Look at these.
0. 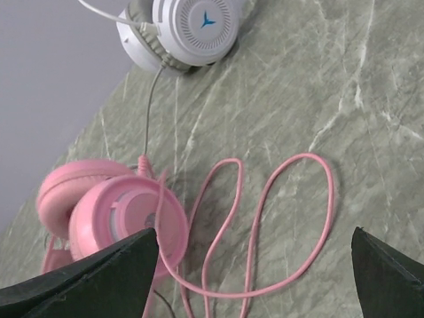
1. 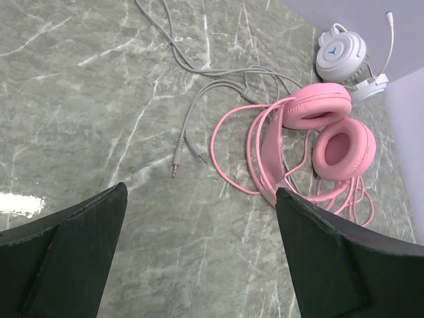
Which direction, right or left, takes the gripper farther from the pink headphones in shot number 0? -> right
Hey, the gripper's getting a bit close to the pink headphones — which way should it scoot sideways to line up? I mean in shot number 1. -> right
